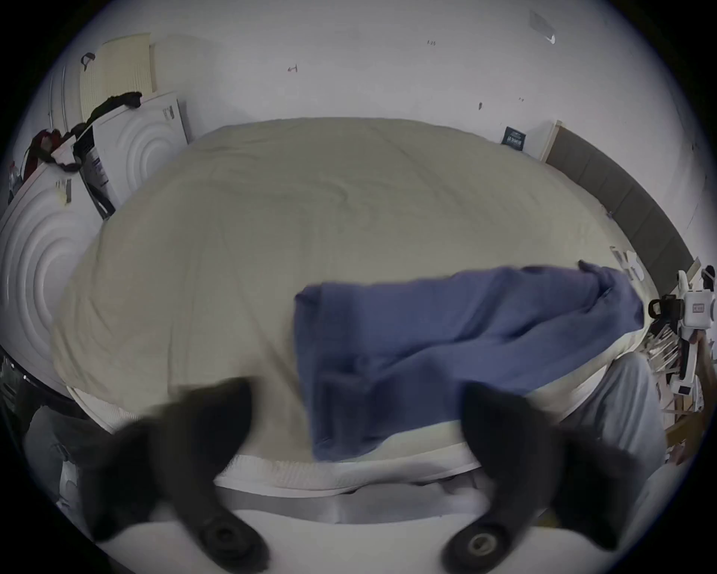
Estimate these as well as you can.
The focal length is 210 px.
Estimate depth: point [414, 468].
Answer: It's roughly 0.115 meters from the lens.
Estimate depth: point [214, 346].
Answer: It's roughly 0.155 meters from the lens.
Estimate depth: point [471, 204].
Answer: It's roughly 0.317 meters from the lens.
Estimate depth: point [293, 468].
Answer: It's roughly 0.109 meters from the lens.
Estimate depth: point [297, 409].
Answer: It's roughly 0.136 meters from the lens.
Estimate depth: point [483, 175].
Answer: It's roughly 0.413 meters from the lens.
